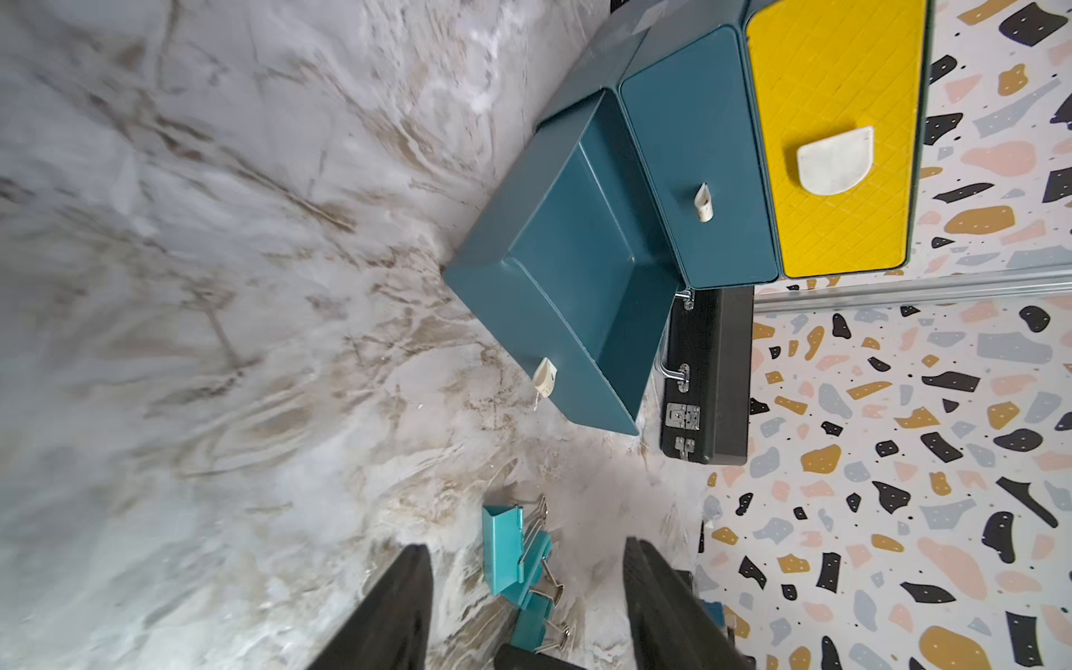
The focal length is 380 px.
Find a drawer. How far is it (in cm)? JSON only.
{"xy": [687, 103], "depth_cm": 23.1}
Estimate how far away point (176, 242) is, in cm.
14.4
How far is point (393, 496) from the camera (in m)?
0.214
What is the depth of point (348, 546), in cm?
19.5
